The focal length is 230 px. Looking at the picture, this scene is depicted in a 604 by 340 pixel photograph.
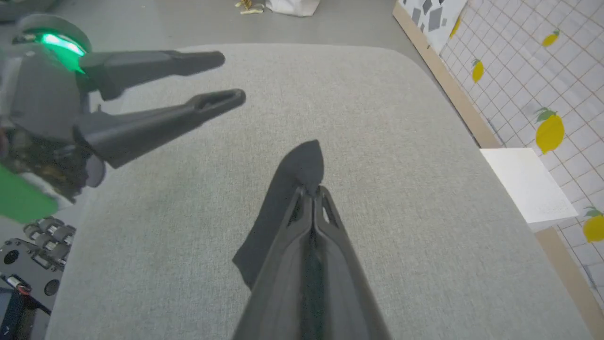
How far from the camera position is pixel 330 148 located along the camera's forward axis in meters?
0.274

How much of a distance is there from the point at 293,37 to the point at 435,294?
120.1cm

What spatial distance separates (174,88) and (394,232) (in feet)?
1.127

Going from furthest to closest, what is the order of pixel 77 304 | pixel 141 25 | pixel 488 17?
pixel 141 25 → pixel 488 17 → pixel 77 304

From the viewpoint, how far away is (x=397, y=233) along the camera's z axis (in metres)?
0.221

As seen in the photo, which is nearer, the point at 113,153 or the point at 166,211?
the point at 113,153

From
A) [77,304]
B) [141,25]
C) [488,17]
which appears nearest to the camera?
[77,304]

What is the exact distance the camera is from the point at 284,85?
1.115 feet

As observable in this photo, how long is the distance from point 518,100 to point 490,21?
300mm

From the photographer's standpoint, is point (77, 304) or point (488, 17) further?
point (488, 17)

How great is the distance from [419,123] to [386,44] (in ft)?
3.371

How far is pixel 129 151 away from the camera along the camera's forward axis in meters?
0.117

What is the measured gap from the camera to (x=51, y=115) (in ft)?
0.340

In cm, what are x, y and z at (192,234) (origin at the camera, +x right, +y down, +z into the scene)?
(-9.9, 6.1, 21.2)

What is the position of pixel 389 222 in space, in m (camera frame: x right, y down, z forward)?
(0.087, 0.052, 0.227)

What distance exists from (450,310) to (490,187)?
165 millimetres

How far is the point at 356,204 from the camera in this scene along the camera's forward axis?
234 millimetres

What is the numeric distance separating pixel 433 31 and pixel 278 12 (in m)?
0.786

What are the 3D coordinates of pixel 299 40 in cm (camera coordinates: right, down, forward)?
(-0.6, -61.7, 111.3)

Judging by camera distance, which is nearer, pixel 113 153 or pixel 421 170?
pixel 113 153

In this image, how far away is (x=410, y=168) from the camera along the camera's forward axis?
0.888ft

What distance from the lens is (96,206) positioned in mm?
234

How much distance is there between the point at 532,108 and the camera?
654mm
